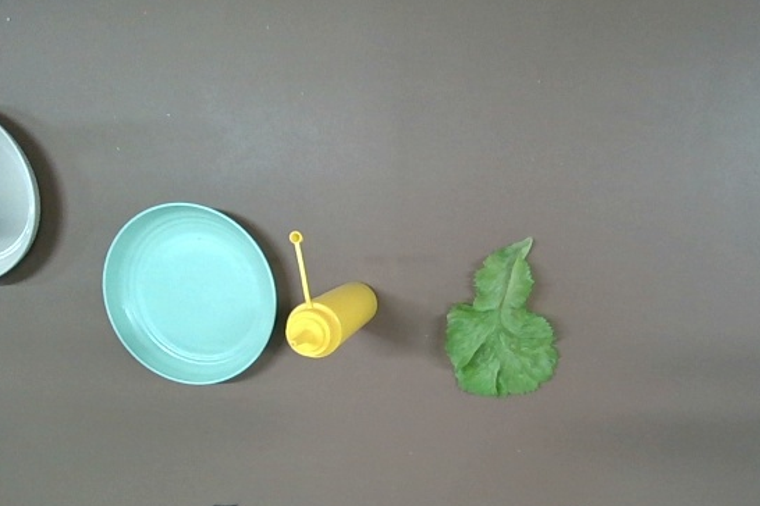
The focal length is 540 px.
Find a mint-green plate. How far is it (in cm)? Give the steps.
Location: (187, 282)
Endpoints: (124, 228), (255, 359)
Size in the image = √((255 - 124)² + (359 - 228)²) = 185 px
True size ≈ 19.8 cm
Distance from the camera = focal length × true size / size in the image = 540 × 19.8 / 185 = 57.8 cm
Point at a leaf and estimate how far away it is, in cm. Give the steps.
Location: (499, 344)
Endpoints: (482, 267), (512, 394)
Size in the image = √((512 - 482)² + (394 - 267)²) = 130 px
True size ≈ 14.1 cm
Distance from the camera = focal length × true size / size in the image = 540 × 14.1 / 130 = 58.6 cm
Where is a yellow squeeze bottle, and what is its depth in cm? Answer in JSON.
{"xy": [329, 317], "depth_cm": 44.6}
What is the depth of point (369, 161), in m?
0.553
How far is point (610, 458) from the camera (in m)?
0.587
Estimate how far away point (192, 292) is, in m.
0.599
